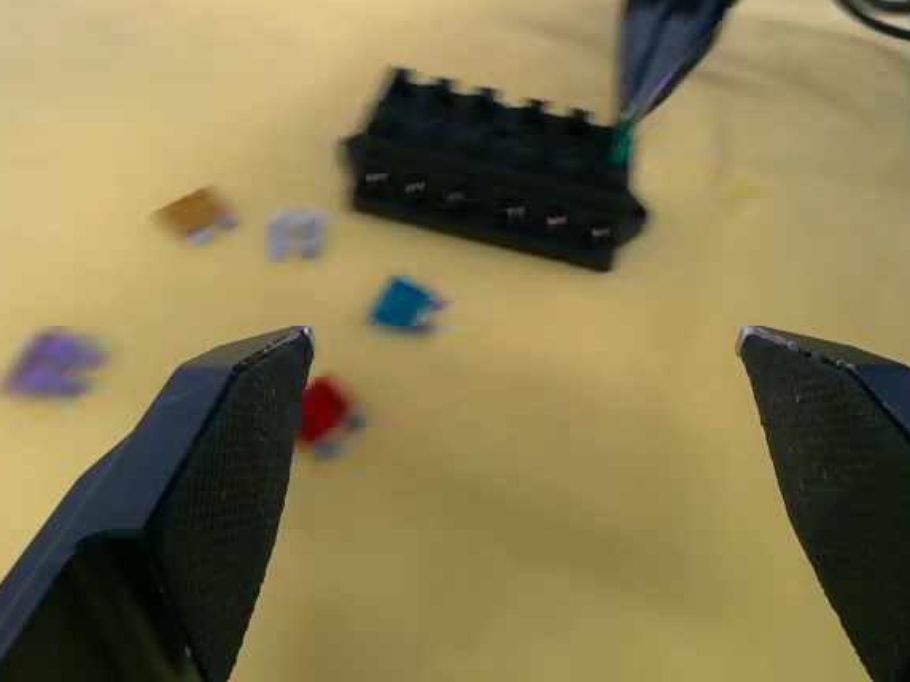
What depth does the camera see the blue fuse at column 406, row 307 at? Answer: 0.190 meters.
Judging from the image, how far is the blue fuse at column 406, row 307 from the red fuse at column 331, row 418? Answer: 0.043 meters.
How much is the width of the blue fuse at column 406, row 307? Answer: 0.018 meters.
